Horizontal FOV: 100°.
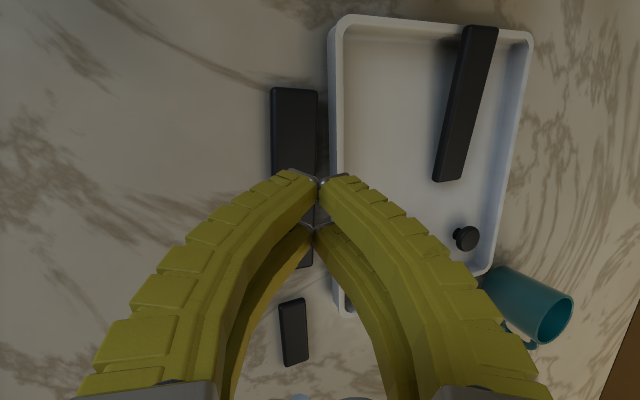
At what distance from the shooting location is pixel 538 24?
1.089 ft

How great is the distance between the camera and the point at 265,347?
1.035ft

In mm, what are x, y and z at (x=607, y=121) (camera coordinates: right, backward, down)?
(474, -445, -129)

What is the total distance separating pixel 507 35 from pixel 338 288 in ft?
1.059

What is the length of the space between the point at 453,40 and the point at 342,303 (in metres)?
0.305

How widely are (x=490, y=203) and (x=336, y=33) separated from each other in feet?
0.986

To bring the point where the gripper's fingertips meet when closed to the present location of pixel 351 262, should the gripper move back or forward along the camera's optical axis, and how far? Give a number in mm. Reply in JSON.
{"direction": "back", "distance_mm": 20}

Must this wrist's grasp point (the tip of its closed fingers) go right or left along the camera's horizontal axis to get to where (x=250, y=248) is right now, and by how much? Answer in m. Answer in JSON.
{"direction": "left", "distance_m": 0.020}

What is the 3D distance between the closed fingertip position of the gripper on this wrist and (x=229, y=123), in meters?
0.136

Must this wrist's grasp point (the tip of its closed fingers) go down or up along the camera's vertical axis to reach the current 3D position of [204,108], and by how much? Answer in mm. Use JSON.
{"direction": "up", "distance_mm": 81}

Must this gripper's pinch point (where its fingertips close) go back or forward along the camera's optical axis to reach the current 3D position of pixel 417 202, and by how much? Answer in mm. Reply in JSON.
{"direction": "forward", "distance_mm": 184}

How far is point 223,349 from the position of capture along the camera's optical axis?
0.220 ft

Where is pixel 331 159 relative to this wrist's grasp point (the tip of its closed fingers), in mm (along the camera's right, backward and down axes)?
(14, -121, -46)

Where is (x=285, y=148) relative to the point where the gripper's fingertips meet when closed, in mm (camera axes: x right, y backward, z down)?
(-28, -97, -52)

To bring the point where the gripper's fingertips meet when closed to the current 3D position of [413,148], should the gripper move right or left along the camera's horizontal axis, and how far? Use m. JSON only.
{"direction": "right", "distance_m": 0.109}

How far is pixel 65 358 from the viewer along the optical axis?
0.781 feet

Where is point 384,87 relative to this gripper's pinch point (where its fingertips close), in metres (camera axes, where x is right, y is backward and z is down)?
(0.067, -0.124, -0.118)

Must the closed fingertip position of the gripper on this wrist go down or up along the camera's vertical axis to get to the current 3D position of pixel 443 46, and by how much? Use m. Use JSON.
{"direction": "up", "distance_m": 0.166}

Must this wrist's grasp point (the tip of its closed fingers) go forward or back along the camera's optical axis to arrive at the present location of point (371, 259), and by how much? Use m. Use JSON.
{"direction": "back", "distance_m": 0.045}

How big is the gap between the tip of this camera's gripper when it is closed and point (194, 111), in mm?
147
